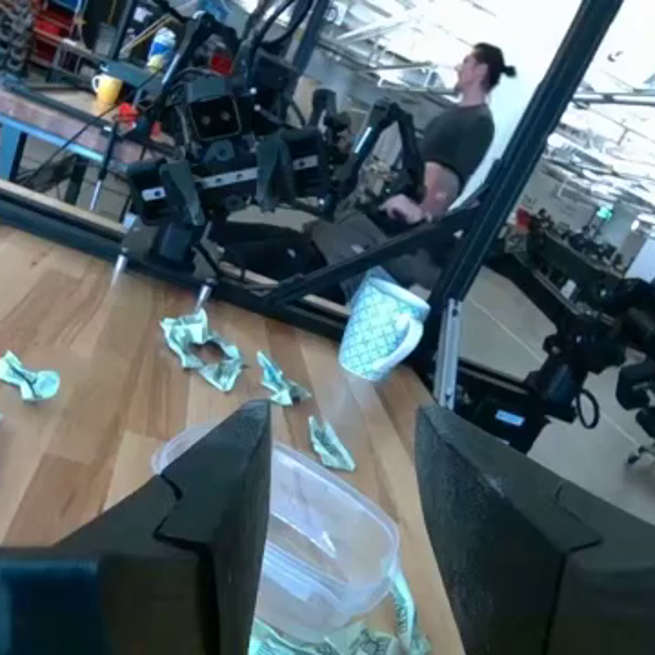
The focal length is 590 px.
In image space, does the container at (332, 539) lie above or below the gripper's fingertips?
below
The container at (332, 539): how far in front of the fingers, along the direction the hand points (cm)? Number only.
20.1
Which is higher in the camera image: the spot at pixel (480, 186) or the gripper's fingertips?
the spot at pixel (480, 186)
